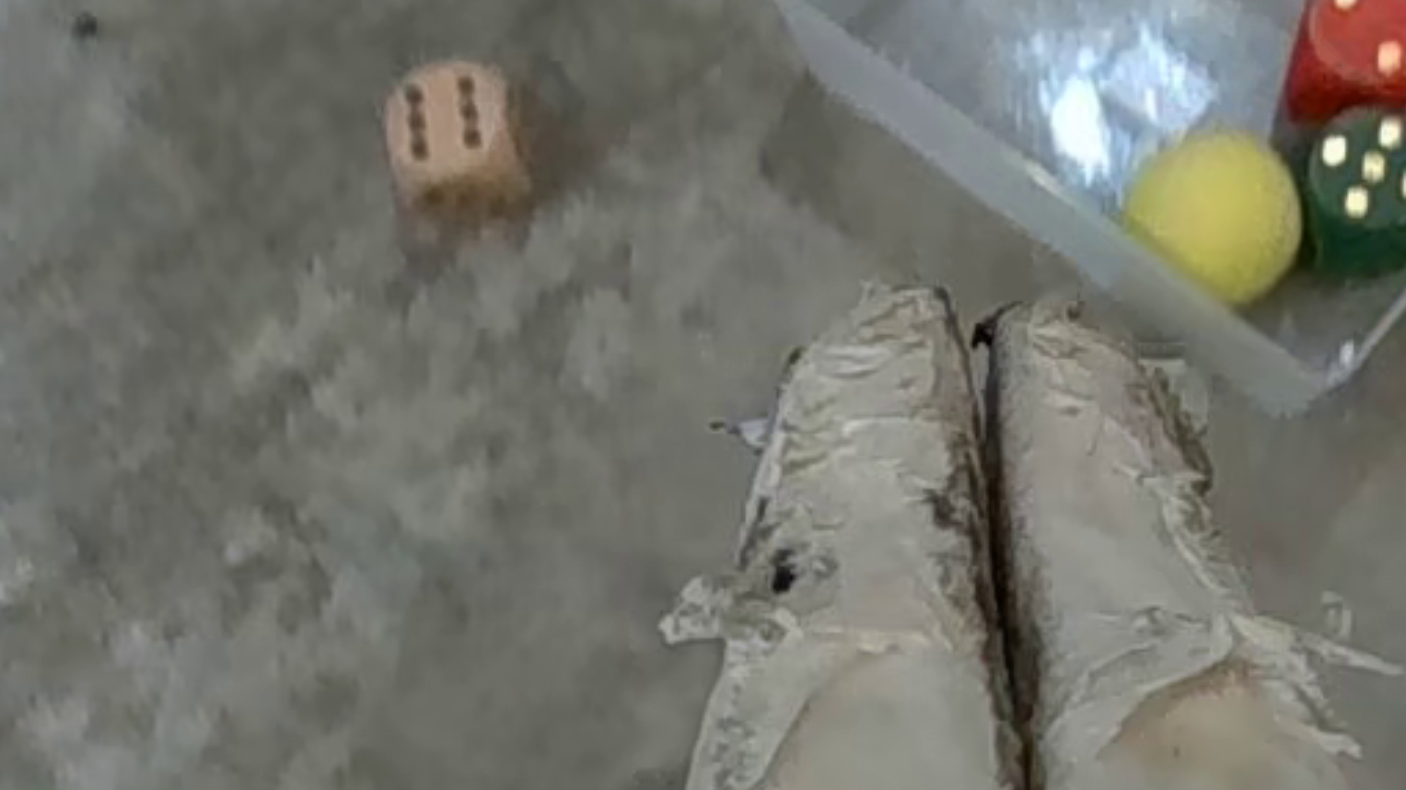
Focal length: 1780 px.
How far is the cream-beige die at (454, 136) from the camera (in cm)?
69.4
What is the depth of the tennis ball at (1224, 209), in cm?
64.4
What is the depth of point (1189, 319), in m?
0.640
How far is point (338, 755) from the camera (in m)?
0.669
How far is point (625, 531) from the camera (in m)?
0.683
